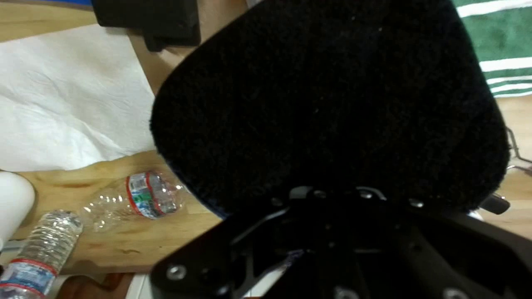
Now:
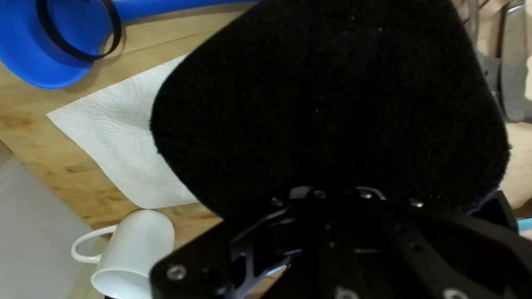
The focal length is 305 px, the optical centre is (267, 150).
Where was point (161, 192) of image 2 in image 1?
[18, 155]
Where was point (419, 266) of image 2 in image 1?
on the gripper
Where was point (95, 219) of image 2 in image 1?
out of view
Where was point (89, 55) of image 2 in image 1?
out of view
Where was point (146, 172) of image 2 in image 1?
[2, 135]
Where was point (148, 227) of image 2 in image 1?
[2, 186]
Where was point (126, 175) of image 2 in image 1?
out of view
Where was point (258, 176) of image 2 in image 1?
moved
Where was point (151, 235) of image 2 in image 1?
[4, 194]
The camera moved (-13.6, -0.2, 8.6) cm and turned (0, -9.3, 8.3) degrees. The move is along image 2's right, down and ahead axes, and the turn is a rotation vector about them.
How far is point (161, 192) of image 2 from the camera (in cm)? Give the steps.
Match in image 1: (18, 155)
Lens distortion: small
With the camera's turn undone = (18, 155) rotated by (0, 9.3, -8.3) degrees = (94, 183)
Parallax in x = 94 - 161 = -67 px
Pixels from centre = 94 - 267 = -173 px
Depth = (focal length × move right - pixels from centre × move ahead) / parallax = (305 × (-13.6) - (-173) × 8.6) / (-67) = (-4148 - (-1487.8)) / (-67) = -2660.2 / (-67) = 39.7 cm
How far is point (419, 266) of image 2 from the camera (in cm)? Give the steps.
Match in image 1: it moves with the camera, so can't triangulate
Depth ≈ 7.8 cm
